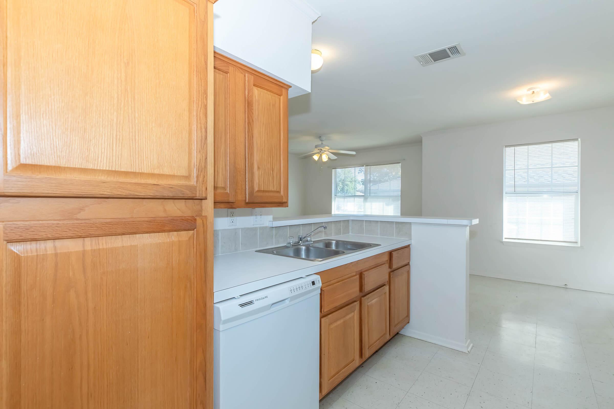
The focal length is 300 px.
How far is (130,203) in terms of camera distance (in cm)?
89

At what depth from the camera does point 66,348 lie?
30.5 inches

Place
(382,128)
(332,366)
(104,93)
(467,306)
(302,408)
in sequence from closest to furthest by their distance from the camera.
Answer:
(104,93) → (302,408) → (332,366) → (467,306) → (382,128)

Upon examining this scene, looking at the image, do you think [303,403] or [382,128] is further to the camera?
[382,128]

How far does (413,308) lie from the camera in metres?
2.93

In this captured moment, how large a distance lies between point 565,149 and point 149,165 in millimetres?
5582

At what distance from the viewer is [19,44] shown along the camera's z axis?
688 mm

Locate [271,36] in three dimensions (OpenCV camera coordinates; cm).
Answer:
(-21, -100, 179)

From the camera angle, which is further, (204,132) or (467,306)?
(467,306)

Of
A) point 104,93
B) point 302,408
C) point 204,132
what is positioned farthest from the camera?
point 302,408

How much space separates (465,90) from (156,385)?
3.93 metres

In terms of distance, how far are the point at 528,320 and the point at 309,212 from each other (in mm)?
5890

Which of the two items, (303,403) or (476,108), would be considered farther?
(476,108)

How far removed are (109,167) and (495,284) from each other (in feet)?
17.4

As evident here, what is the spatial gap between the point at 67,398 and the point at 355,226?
9.16 feet

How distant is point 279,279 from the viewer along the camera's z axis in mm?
1573

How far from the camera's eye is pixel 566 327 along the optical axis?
3.10 m

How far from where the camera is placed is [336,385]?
204 cm

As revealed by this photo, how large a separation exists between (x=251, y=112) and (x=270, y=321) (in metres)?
1.13

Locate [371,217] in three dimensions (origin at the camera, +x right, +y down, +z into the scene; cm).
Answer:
(68, 14, 320)

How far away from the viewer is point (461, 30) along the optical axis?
90.8 inches

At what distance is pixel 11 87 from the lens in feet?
2.23

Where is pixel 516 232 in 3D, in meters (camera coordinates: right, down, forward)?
(3.39, 0.45, 4.90)
